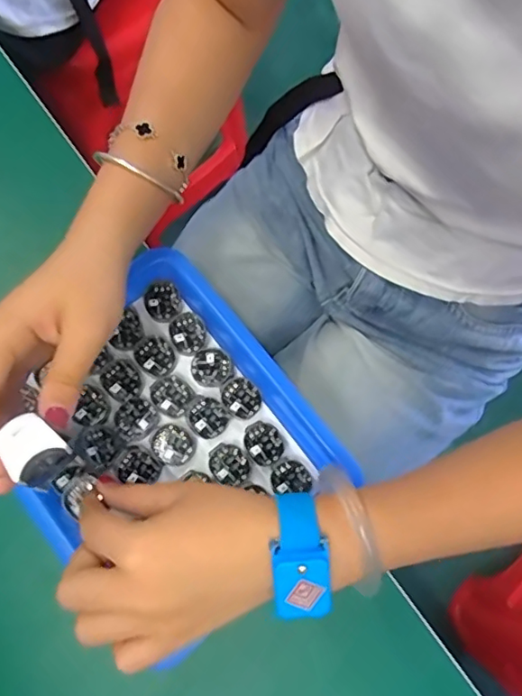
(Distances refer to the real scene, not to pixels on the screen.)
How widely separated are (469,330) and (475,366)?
4.8 cm

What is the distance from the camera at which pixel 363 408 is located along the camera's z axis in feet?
1.622

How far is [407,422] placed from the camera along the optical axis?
1.639ft

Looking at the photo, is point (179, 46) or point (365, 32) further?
point (179, 46)

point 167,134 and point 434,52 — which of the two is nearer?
point 434,52

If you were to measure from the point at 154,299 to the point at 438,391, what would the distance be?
269 mm

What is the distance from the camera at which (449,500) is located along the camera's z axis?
283 mm

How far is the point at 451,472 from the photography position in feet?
0.983

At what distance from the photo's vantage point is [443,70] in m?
0.241

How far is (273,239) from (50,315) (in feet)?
0.881

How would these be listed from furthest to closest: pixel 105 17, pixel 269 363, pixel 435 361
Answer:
pixel 105 17 > pixel 435 361 > pixel 269 363

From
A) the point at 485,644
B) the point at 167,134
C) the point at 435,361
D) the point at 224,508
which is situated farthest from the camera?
the point at 485,644

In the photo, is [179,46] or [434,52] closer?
[434,52]

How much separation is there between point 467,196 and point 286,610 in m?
0.245

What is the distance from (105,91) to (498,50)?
25.46 inches

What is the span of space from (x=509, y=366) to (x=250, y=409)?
11.37 inches

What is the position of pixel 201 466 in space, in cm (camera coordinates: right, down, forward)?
(-3.9, 7.8, 36.5)

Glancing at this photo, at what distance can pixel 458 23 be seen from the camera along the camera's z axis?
22.2cm

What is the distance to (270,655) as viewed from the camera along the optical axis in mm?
337

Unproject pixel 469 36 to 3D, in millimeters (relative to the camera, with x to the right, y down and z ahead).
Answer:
(83, -125, 222)

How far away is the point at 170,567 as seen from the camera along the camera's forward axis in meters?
0.264

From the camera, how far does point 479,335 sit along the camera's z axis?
0.471 m

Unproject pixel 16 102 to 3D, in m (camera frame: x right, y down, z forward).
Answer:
(-0.220, -0.221, 0.503)
